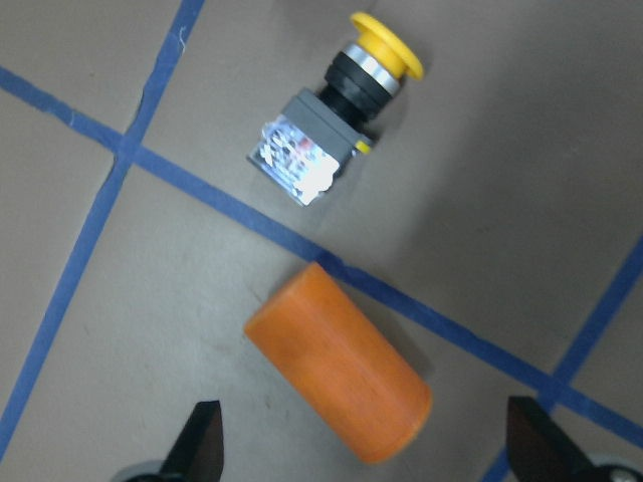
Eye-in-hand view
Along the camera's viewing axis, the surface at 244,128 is 23 cm out.
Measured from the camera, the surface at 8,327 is 26 cm away.
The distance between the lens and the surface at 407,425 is 21 cm.
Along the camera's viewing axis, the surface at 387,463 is 25 cm out.
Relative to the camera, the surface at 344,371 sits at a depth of 21 cm.
